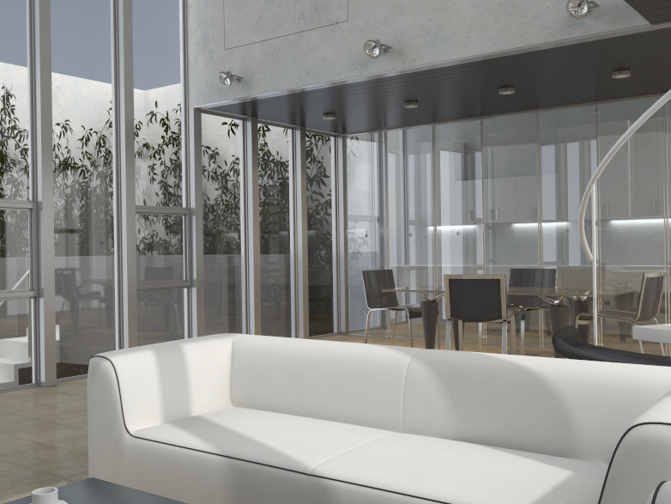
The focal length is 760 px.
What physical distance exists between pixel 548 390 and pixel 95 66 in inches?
224

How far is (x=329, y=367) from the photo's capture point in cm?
356

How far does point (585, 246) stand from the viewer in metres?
4.31

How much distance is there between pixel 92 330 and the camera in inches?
279

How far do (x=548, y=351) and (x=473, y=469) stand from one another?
604 cm

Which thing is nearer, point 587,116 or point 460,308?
point 460,308

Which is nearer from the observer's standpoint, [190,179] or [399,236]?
[190,179]

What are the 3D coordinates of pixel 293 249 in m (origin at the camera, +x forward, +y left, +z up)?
(9.55, 0.53, 0.03)

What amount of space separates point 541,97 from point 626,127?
1006 millimetres

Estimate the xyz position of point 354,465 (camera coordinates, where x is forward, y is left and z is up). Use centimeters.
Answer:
(277, -7, -78)

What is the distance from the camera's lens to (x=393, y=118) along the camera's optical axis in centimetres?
907

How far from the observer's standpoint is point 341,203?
10.3 m

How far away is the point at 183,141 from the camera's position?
26.4 ft

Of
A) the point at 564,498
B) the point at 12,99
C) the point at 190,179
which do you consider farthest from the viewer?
the point at 190,179

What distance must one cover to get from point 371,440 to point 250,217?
5897 millimetres

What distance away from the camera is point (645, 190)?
8047 millimetres

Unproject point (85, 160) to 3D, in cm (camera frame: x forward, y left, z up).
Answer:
(704, 234, 85)

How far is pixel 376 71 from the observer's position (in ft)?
21.9

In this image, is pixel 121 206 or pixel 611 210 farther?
pixel 611 210

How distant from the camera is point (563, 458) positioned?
2.85 meters

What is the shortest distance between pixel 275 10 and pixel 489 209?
3454mm

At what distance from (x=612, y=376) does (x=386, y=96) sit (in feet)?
17.3

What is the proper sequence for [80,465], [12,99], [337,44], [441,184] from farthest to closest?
[441,184] > [337,44] > [12,99] > [80,465]
